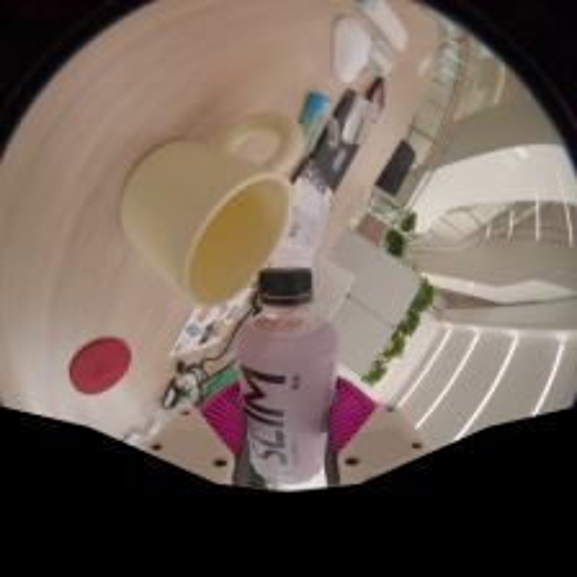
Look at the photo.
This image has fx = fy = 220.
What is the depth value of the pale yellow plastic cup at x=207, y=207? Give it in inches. It's about 3.7 in away.
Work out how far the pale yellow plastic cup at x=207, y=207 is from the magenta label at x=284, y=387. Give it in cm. It comes to 8.8 cm.
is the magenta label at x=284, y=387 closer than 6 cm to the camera nope
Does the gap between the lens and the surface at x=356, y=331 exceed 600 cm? nope
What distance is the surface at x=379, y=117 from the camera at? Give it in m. Roughly 0.422 m from the viewpoint.
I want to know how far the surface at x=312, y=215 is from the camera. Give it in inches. It's about 16.2 in away.
